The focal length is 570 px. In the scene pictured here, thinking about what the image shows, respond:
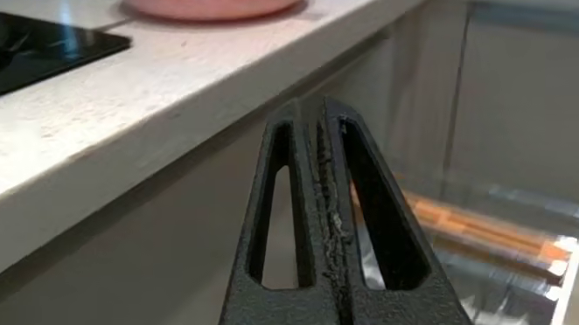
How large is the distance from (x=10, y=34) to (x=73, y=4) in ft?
0.400

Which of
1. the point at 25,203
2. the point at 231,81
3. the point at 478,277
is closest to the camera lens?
the point at 25,203

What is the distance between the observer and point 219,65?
41.3cm

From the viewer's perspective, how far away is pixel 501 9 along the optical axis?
2.445 ft

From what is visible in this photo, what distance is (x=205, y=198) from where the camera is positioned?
0.466m

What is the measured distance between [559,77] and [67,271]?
2.165 feet

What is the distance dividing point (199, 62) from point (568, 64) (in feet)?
1.766

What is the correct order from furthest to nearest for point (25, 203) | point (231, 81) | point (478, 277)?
point (478, 277), point (231, 81), point (25, 203)

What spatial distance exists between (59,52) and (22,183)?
17.6 centimetres

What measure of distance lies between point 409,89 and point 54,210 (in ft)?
2.082

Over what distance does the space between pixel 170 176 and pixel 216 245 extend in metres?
0.113

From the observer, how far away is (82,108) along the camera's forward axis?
13.44 inches

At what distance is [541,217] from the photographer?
0.857 metres

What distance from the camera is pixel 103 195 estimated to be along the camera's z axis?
32.4cm

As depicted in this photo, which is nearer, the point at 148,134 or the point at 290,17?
the point at 148,134

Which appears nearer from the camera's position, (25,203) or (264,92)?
(25,203)

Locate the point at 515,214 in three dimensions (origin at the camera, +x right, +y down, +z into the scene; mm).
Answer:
(339, 78, 872)

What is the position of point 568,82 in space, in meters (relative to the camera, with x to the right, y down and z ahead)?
(0.365, -0.106, 0.751)

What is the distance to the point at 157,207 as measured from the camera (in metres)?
0.416

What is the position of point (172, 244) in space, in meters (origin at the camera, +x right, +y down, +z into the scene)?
(-0.093, 0.064, 0.445)

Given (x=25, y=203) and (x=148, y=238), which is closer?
(x=25, y=203)

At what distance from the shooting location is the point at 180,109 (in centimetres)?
36.2

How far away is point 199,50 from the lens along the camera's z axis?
444mm
